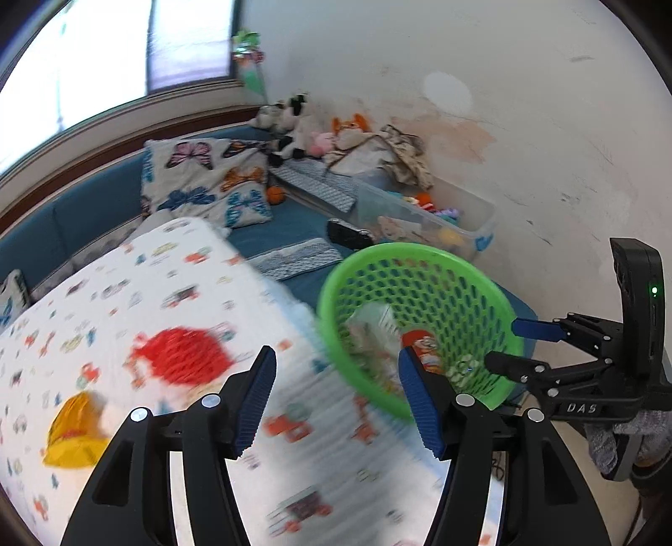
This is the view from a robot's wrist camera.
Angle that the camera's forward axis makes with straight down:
49°
